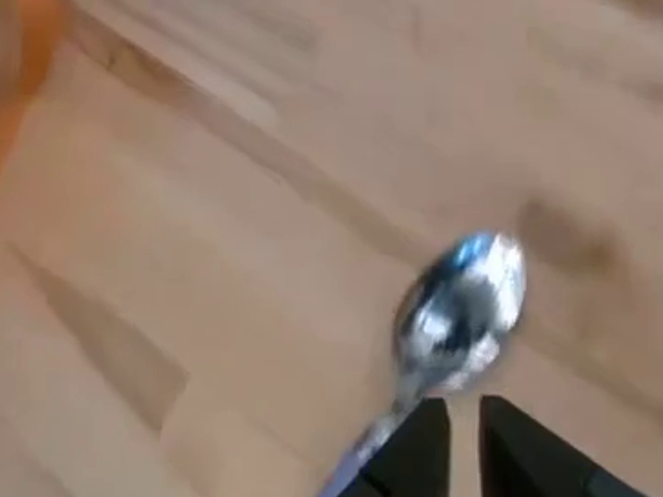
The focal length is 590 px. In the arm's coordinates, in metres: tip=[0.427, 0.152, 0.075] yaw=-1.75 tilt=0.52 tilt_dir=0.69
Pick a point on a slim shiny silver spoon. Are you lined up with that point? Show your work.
Slim shiny silver spoon: pixel (458, 314)
Spot straight below the gripper: (544, 373)
Offset right in the picture ≈ -0.027 m
Offset up in the picture ≈ 0.019 m
Picture right, in the arm's axes = (cos(yaw), sin(yaw)) = (cos(-1.75), sin(-1.75)) = (-0.178, -0.984)
Picture up, in the arm's axes = (-sin(yaw), cos(yaw)) = (0.984, -0.178)
Move = offset right * picture right + offset up * picture up = -0.027 * (-0.178, -0.984) + 0.019 * (0.984, -0.178) = (0.024, 0.023) m
New position = tip + move = (0.427, 0.152) + (0.024, 0.023) = (0.451, 0.175) m
Length of the move = sqrt(0.024^2 + 0.023^2) = 0.033 m
Lined up (within 0.02 m)? 0.033 >= 0.02, so no
